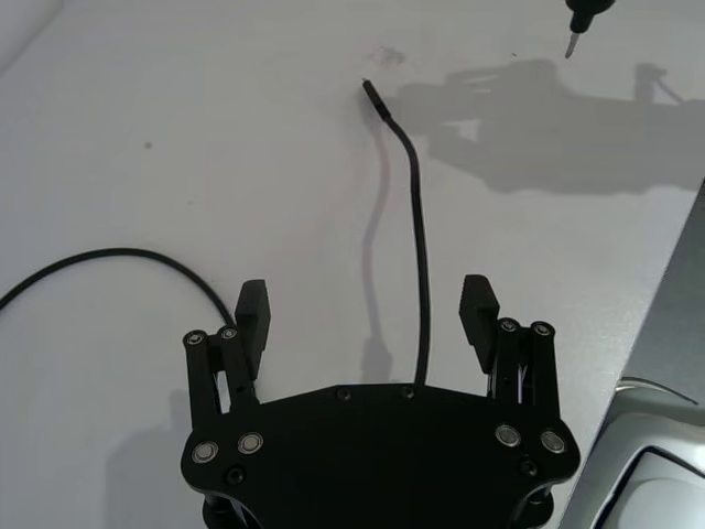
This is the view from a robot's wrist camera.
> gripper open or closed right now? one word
Open
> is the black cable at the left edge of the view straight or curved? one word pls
Curved
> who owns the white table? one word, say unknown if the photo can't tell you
Unknown
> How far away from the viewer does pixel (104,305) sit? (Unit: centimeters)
27.4 cm
